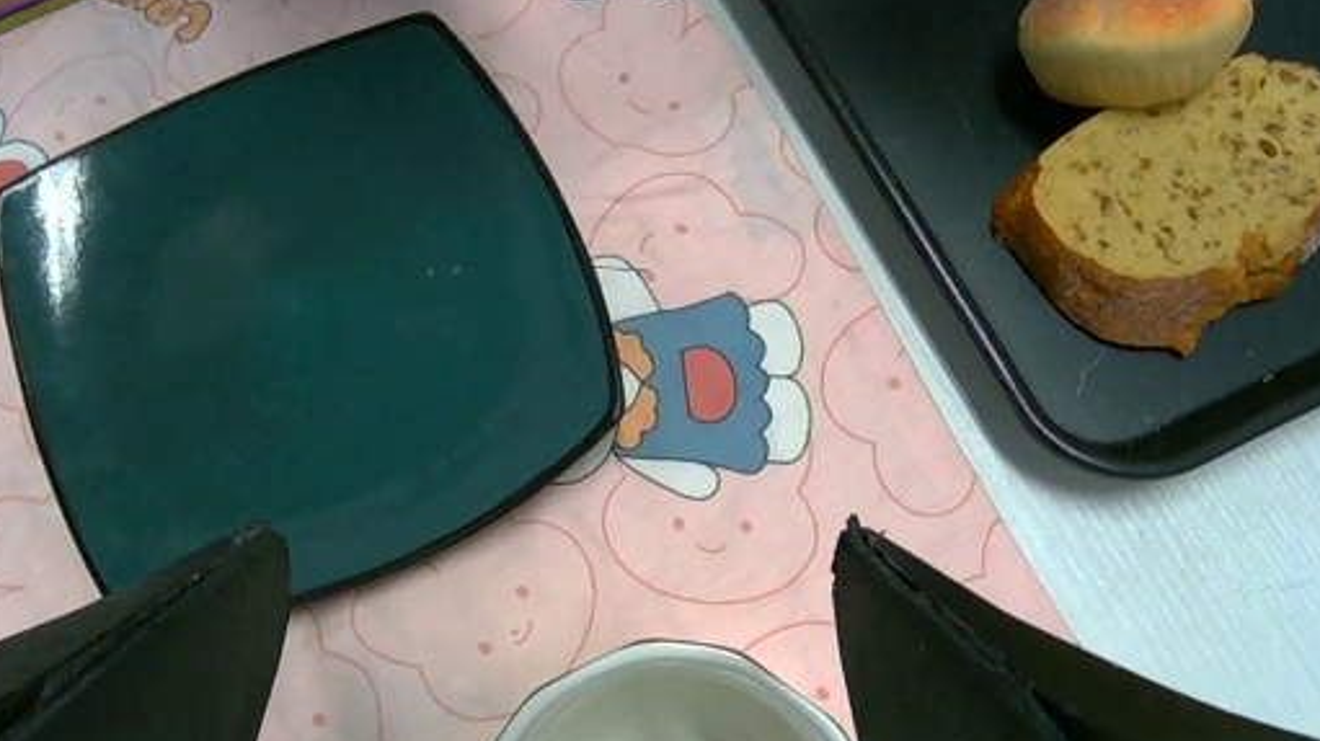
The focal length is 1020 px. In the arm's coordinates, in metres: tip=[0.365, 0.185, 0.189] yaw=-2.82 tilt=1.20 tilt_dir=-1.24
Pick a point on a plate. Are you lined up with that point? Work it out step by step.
Plate: pixel (293, 295)
Going straight down, the gripper lands at: (606, 661)
Error right in the picture: about -0.105 m
Error up in the picture: about 0.119 m
Picture right, in the arm's axes = (cos(yaw), sin(yaw)) = (cos(-2.82), sin(-2.82)) = (-0.949, -0.316)
Picture up, in the arm's axes = (-sin(yaw), cos(yaw)) = (0.316, -0.949)
Move = error right * picture right + error up * picture up = -0.105 * (-0.949, -0.316) + 0.119 * (0.316, -0.949) = (0.137, -0.080) m
Goal = tip + move = (0.365, 0.185) + (0.137, -0.080) = (0.502, 0.105) m
Length of the move = sqrt(0.137^2 + (-0.080)^2) = 0.159 m
Lined up (within 0.02 m)? 0.159 >= 0.02, so no
